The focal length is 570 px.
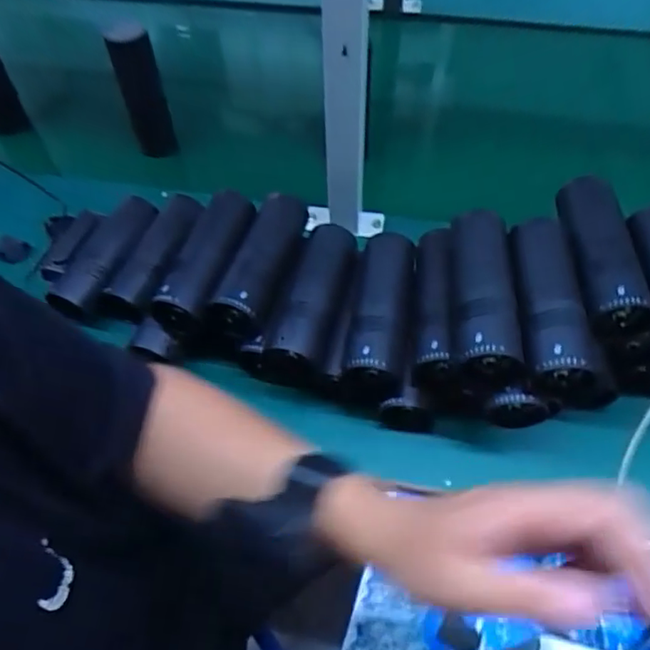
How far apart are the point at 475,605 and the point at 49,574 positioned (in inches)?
8.94

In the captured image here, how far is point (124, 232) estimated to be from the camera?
0.67 metres

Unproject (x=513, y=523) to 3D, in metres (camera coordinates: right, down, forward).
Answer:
(0.091, 0.095, 0.272)

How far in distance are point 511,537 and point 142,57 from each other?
69.8 centimetres

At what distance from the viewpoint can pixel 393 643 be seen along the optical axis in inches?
19.05

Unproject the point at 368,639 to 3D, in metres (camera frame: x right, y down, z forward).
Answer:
(0.037, 0.269, 0.484)

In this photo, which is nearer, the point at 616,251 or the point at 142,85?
the point at 616,251

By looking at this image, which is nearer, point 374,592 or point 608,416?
point 374,592

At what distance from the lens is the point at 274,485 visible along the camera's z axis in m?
0.37

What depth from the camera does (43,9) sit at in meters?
1.10

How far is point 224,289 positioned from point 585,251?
13.03 inches

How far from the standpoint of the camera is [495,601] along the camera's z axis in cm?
27.2

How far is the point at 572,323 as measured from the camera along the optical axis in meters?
0.47

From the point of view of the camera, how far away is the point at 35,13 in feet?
3.61

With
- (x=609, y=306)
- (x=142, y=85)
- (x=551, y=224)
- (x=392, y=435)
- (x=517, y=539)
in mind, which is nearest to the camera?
(x=517, y=539)

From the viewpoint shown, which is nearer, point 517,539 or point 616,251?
point 517,539

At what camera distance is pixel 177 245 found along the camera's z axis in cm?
63.7

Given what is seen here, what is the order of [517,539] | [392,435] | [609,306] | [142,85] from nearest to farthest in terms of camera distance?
[517,539], [609,306], [392,435], [142,85]

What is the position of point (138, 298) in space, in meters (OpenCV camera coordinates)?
(-0.202, -0.028, 0.613)

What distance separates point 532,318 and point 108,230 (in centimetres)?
47.7

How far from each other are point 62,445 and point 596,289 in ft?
1.39

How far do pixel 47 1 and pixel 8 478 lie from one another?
115.1 centimetres

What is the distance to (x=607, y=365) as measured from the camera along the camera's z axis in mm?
506
